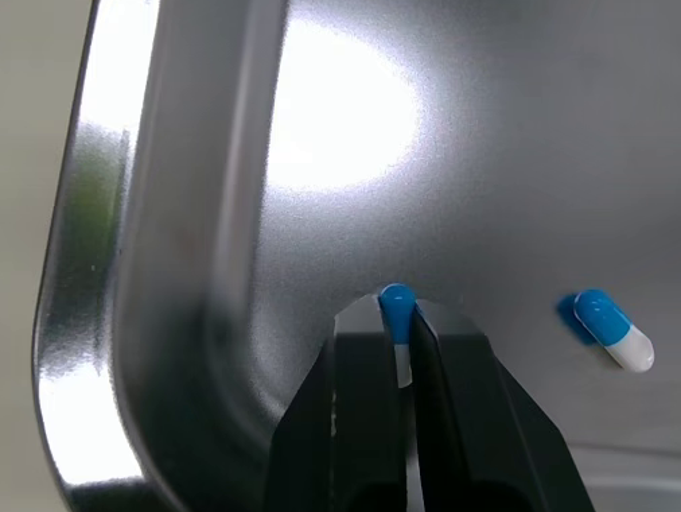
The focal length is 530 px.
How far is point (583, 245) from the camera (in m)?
0.115
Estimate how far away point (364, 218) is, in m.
0.109
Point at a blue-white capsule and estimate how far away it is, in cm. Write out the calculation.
Pixel: (629, 345)
Endpoints: (580, 294), (649, 368)
Size in pixels = sqrt((649 - 580)^2 + (368 - 294)^2) = 101 px
Real size ≈ 2.1 cm
Depth = focal length * real size / size in pixels = 530 * 2.1 / 101 = 11.0 cm
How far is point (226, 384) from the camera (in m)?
0.099
